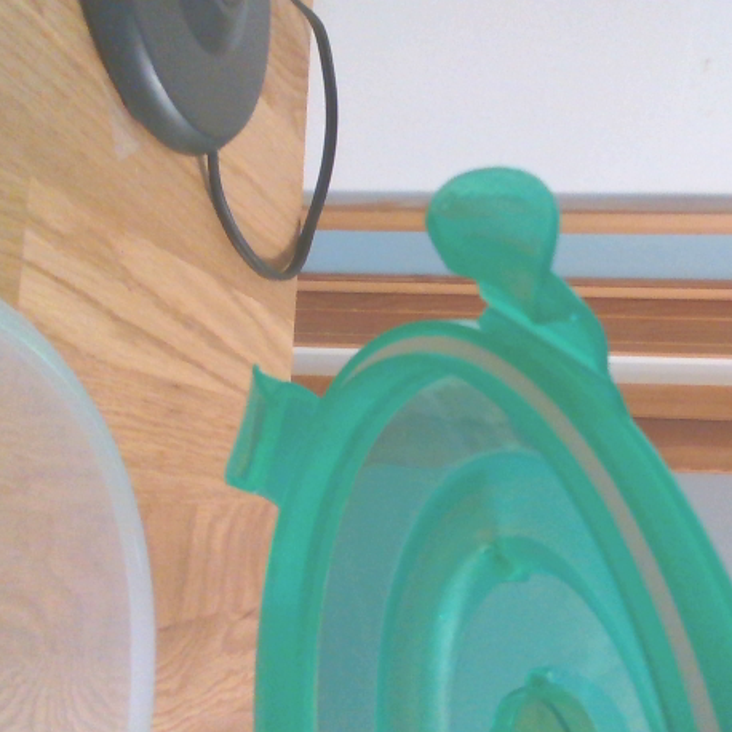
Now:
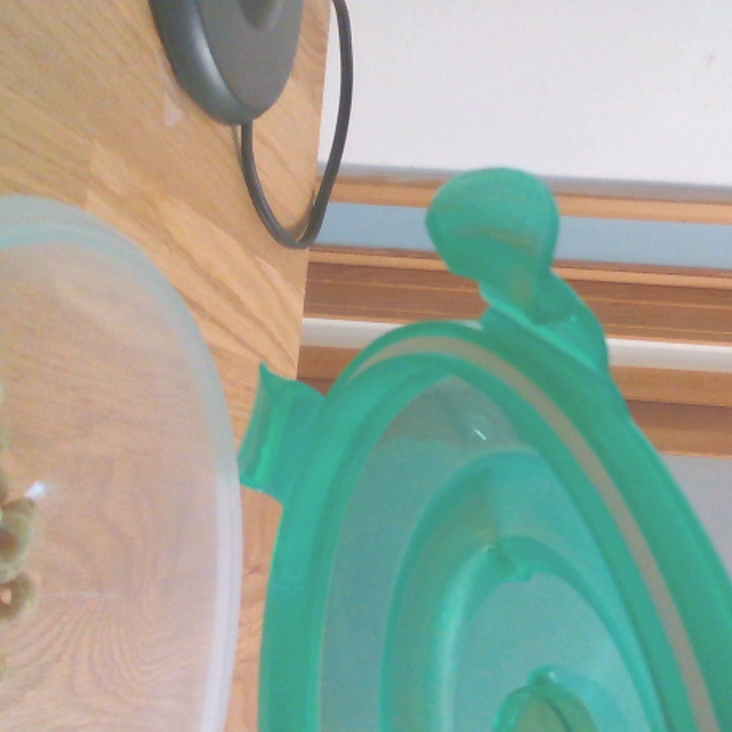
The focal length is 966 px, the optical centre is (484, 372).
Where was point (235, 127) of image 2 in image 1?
[201, 156]
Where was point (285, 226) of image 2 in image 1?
[266, 257]
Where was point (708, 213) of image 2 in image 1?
[723, 223]
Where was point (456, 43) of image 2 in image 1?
[448, 64]
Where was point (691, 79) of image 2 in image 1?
[692, 86]
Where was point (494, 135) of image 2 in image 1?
[496, 155]
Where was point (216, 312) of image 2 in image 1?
[188, 349]
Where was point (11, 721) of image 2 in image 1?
out of view
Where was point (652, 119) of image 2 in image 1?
[657, 129]
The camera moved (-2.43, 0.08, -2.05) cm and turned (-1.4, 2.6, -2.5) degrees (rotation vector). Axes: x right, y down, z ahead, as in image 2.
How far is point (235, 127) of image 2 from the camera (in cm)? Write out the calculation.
In image 1: (201, 156)
Lens distortion: small
With the camera's turn undone = (201, 156) rotated by (1.4, -2.6, 2.5) degrees = (161, 114)
Parallax in x = 161 - 235 = -74 px
Pixels from centre = 161 - 484 = -323 px
Depth = (focal length * move right - pixels from centre * move ahead) / parallax = (966 * (-2.43) - (-323) * (-2.05)) / (-74) = (-2347.38 - 662.15) / (-74) = -3009.53 / (-74) = 40.7 cm
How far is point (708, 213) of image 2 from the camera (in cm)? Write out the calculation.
In image 1: (723, 223)
Lens distortion: small
With the camera's turn undone = (723, 223) rotated by (1.4, -2.6, 2.5) degrees = (685, 210)
Parallax in x = 685 - 708 = -23 px
Pixels from centre = 685 - 484 = 201 px
Depth = (focal length * move right - pixels from centre * move ahead) / parallax = (966 * (-2.43) - 201 * (-2.05)) / (-23) = (-2347.38 - (-412.05)) / (-23) = -1935.33 / (-23) = 84.1 cm
